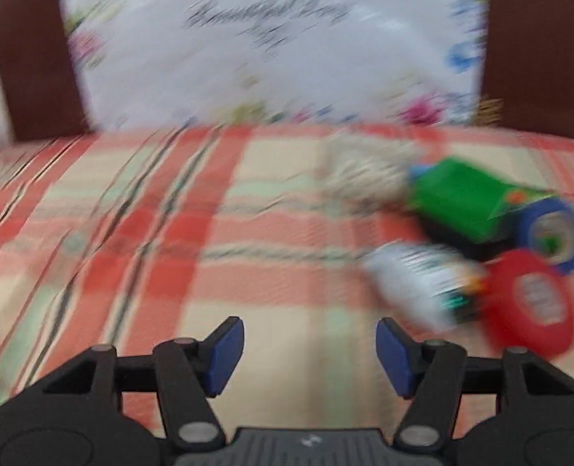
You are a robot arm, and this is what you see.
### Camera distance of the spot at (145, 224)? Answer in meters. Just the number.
0.266

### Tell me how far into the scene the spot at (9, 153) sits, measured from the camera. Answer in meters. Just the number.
0.417

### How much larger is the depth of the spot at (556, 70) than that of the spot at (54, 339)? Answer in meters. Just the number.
0.144

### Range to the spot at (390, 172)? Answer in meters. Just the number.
0.258

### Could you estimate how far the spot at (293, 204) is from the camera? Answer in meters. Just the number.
0.278

